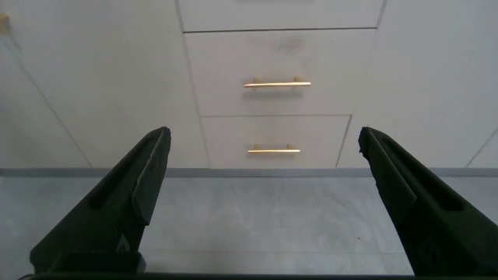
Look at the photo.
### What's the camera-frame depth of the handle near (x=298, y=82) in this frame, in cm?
60.7 centimetres.

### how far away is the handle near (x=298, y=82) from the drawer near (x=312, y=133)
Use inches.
7.3 inches.

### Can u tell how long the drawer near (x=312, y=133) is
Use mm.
402 millimetres.

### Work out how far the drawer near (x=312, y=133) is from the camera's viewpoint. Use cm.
73.5 centimetres.

